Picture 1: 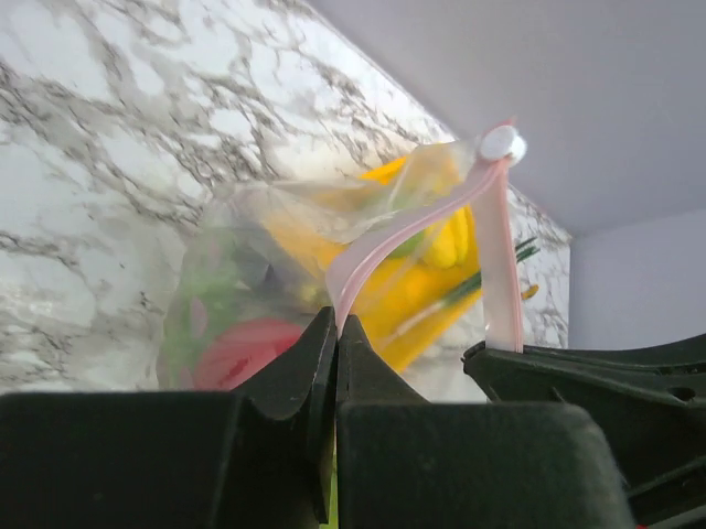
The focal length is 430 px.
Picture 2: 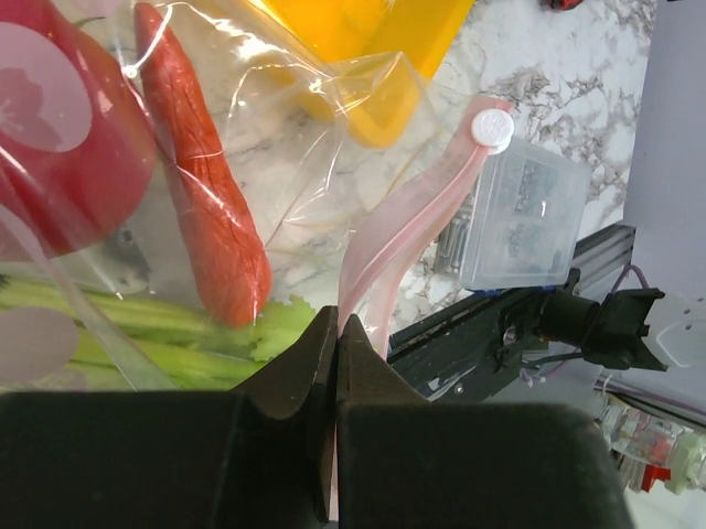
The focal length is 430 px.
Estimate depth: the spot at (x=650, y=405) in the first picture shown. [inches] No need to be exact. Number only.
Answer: 7
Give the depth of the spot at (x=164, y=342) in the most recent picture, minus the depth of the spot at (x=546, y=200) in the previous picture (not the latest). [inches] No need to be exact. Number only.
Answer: -29
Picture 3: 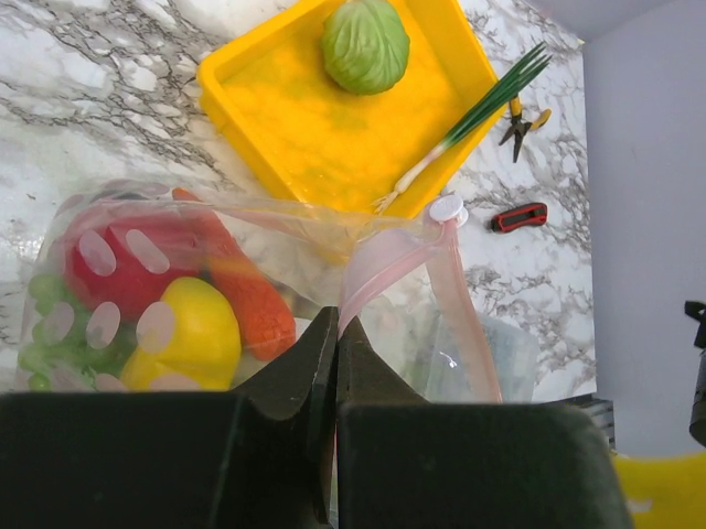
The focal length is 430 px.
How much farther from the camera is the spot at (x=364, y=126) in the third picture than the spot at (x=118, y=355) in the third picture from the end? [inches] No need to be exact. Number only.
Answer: 5
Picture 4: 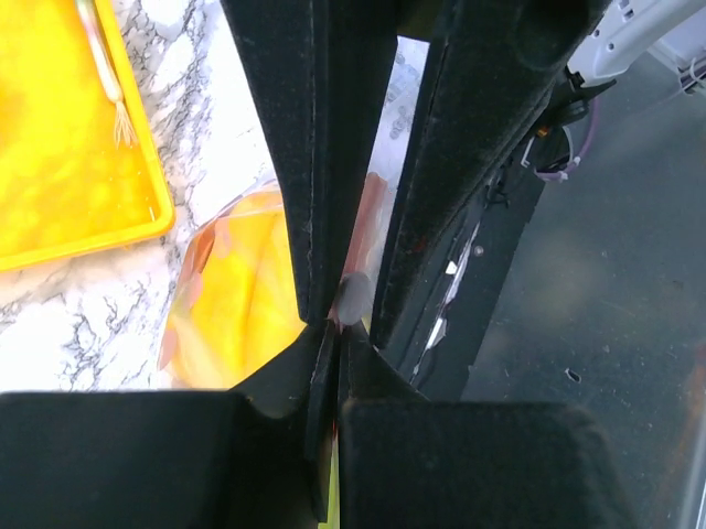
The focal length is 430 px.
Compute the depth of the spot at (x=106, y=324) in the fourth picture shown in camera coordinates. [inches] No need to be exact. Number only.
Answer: 15
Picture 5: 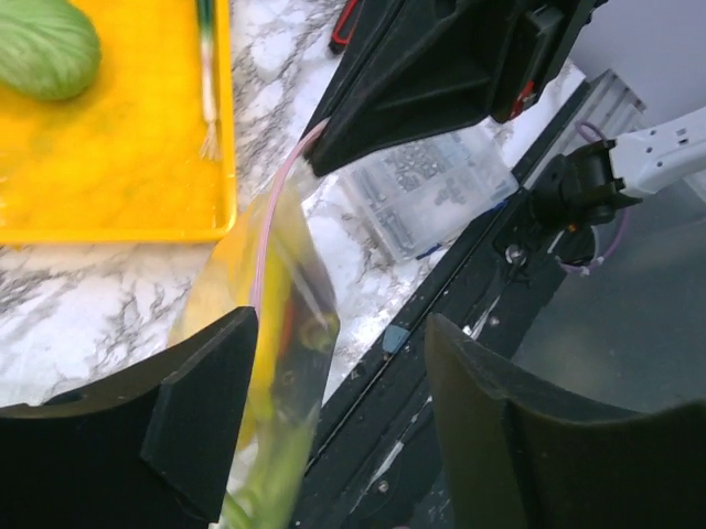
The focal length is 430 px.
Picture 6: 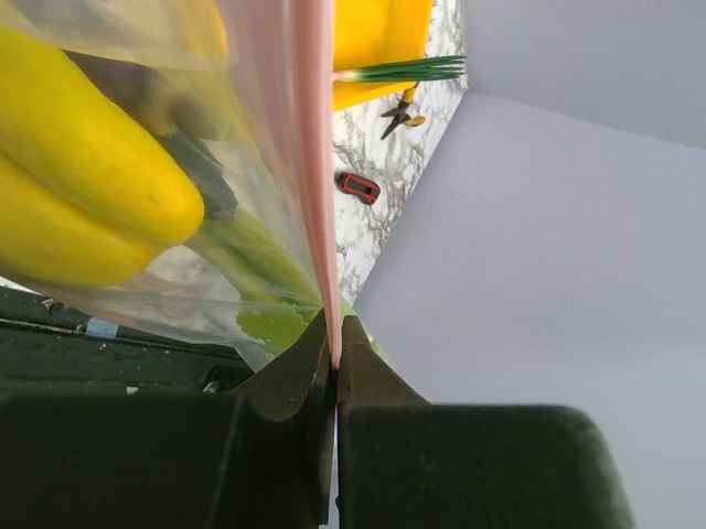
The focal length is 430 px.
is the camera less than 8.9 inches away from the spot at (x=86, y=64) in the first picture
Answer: No.
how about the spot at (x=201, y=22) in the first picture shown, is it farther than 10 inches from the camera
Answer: Yes.
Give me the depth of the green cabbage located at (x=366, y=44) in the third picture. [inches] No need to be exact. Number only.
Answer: 17
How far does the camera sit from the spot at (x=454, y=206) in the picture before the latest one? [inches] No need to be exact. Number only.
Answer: 22
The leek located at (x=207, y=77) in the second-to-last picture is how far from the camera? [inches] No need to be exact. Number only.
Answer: 19
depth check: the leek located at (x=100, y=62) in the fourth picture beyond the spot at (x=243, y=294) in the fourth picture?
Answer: Yes.
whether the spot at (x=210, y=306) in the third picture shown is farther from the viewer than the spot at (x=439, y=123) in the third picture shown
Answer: No.
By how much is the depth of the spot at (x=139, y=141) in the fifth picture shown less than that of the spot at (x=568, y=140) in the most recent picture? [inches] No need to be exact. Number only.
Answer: 18
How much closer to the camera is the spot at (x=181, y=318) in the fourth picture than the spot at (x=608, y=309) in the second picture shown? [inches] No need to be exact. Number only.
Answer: 9
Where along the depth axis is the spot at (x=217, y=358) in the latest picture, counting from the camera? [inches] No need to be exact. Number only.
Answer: 23
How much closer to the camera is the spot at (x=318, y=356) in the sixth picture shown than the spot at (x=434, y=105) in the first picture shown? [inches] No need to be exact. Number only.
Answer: 27
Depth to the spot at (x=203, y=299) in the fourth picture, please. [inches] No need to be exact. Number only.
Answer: 10
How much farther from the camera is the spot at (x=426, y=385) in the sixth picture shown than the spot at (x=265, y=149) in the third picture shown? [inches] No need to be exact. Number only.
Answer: 20
